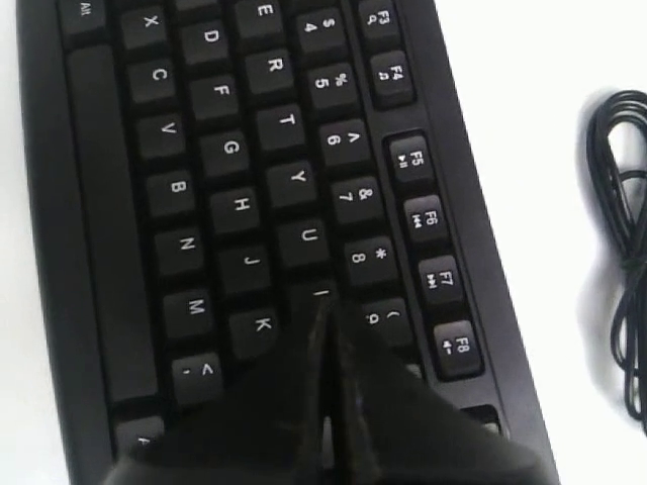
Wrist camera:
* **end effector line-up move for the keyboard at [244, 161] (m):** left by 0.03, up by 0.04
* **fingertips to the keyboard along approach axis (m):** 0.05
